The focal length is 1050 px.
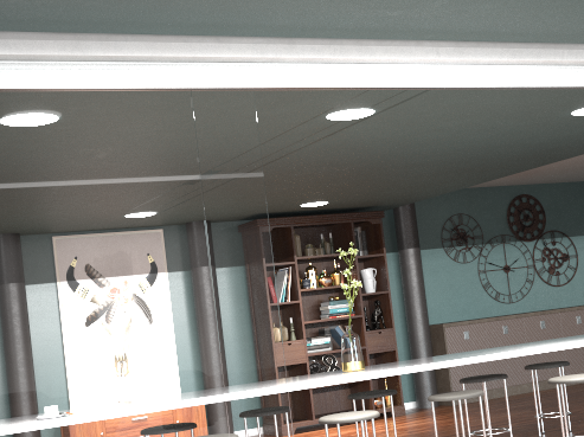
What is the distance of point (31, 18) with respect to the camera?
325 centimetres

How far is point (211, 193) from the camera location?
3.71m

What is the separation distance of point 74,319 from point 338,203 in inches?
242

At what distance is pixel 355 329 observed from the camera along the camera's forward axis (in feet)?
32.9

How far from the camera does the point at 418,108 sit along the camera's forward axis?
537 centimetres

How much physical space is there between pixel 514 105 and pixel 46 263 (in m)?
3.03

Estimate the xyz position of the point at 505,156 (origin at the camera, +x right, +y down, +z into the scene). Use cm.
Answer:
(155, -45, 760)

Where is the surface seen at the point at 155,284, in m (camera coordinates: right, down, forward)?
(-0.46, 0.22, 3.57)

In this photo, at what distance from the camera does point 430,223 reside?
10966 mm

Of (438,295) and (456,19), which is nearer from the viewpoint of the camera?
(456,19)

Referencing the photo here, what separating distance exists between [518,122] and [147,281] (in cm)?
325

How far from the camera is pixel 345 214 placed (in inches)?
392

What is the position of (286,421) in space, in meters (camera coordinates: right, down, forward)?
(-0.02, 0.72, 3.71)

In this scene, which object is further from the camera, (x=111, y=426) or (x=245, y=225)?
(x=245, y=225)

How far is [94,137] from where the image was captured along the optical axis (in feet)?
11.6

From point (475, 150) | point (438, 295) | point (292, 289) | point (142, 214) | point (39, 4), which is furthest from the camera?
point (438, 295)

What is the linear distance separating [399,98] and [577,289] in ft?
23.8

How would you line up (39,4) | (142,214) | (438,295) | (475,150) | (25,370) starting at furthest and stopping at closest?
1. (438,295)
2. (475,150)
3. (142,214)
4. (25,370)
5. (39,4)

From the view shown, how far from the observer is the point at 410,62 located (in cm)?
406

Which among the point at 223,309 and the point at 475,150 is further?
the point at 475,150

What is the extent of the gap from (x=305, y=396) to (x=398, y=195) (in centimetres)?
205

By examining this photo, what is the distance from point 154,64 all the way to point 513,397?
302 inches

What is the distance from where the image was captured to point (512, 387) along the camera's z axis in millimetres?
10639
